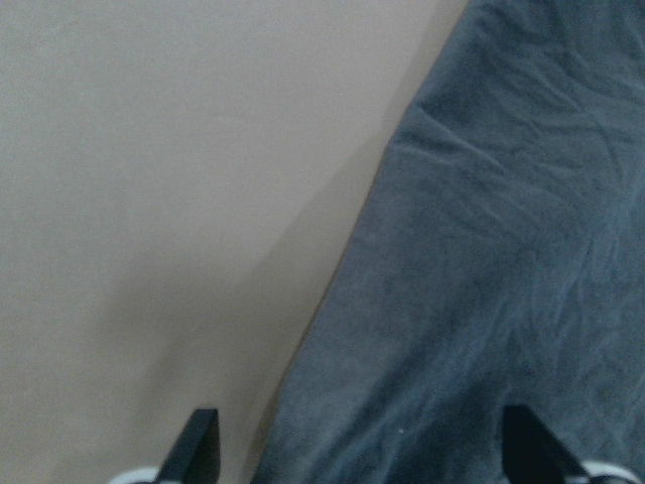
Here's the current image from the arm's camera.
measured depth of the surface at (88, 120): 13.1 cm
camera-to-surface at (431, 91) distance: 18.8 cm
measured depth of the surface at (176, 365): 13.9 cm
